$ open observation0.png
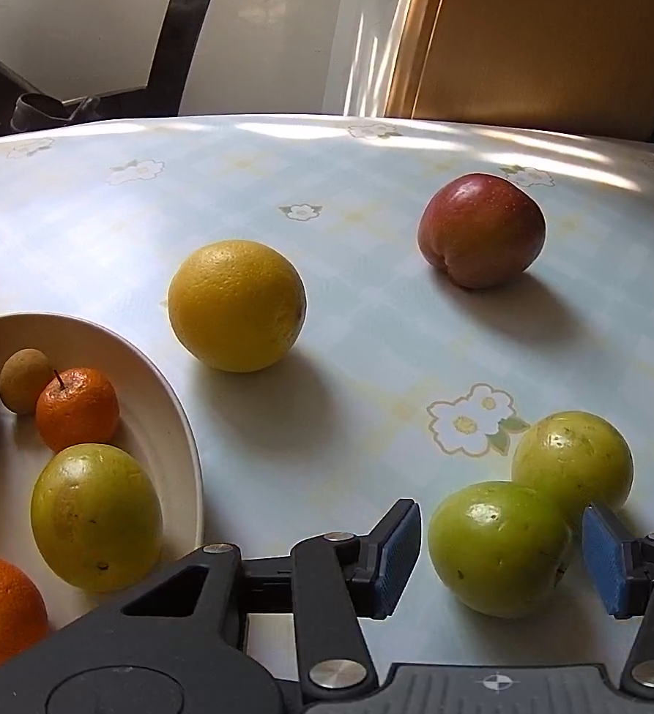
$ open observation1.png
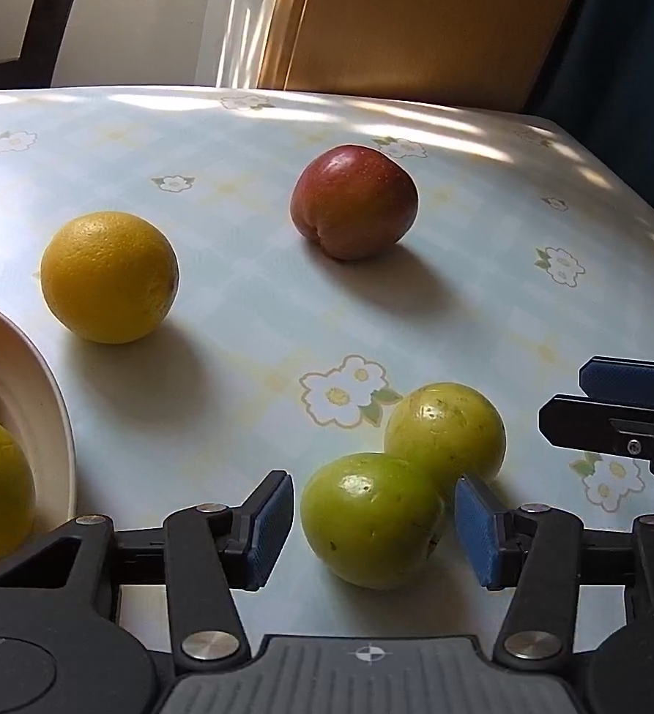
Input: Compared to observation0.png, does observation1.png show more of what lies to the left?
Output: No
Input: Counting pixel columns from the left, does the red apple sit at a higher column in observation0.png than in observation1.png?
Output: Yes
